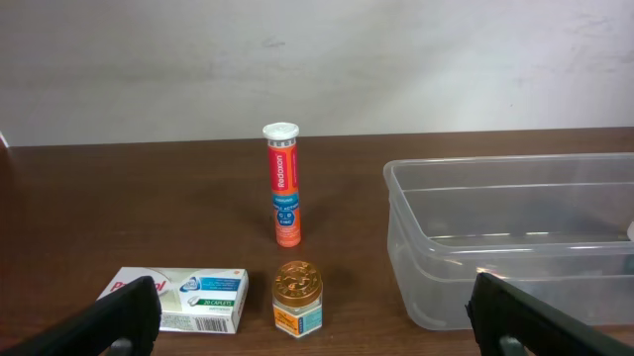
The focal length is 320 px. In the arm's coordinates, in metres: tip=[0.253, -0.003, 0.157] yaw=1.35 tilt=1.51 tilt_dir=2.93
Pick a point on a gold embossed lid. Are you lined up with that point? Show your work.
Gold embossed lid: at (298, 277)
Spot straight below the gripper: below the image
Gap right in the image ≈ -0.015 m
Gap up in the image ≈ 0.113 m
Image right, in the arm's axes = (cos(yaw), sin(yaw)) = (cos(1.35), sin(1.35)) = (0.219, 0.976)
Image up, in the arm's axes = (-sin(yaw), cos(yaw)) = (-0.976, 0.219)
Move = gap right × image right + gap up × image up = -0.015 × (0.219, 0.976) + 0.113 × (-0.976, 0.219) = (-0.114, 0.010) m
Target = tip + move = (0.253, -0.003) + (-0.114, 0.010) = (0.139, 0.007) m
Distance to move = √((-0.114)² + 0.010²) = 0.114 m
Lined up (within 0.02 m)? 0.114 ≥ 0.02, so no
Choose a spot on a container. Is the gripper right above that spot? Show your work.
Container: at (280, 133)
Spot straight below the gripper: below the image
Gap right in the image ≈ -0.034 m
Gap up in the image ≈ 0.205 m
Image right, in the arm's axes = (cos(yaw), sin(yaw)) = (cos(1.35), sin(1.35)) = (0.219, 0.976)
Image up, in the arm's axes = (-sin(yaw), cos(yaw)) = (-0.976, 0.219)
Move = gap right × image right + gap up × image up = -0.034 × (0.219, 0.976) + 0.205 × (-0.976, 0.219) = (-0.208, 0.012) m
Target = tip + move = (0.253, -0.003) + (-0.208, 0.012) = (0.045, 0.009) m
Distance to move = √((-0.208)² + 0.012²) = 0.208 m
Lined up (within 0.02 m)? 0.208 ≥ 0.02, so no
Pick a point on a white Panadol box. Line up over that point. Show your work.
White Panadol box: at (201, 293)
Spot straight below the gripper: below the image
Gap right in the image ≈ -0.098 m
Gap up in the image ≈ 0.116 m
Image right, in the arm's axes = (cos(yaw), sin(yaw)) = (cos(1.35), sin(1.35)) = (0.219, 0.976)
Image up, in the arm's axes = (-sin(yaw), cos(yaw)) = (-0.976, 0.219)
Move = gap right × image right + gap up × image up = -0.098 × (0.219, 0.976) + 0.116 × (-0.976, 0.219) = (-0.135, -0.070) m
Target = tip + move = (0.253, -0.003) + (-0.135, -0.070) = (0.118, -0.073) m
Distance to move = √((-0.135)² + (-0.070)²) = 0.152 m
Lined up before moving (within 0.02 m)? 0.152 ≥ 0.02, so no
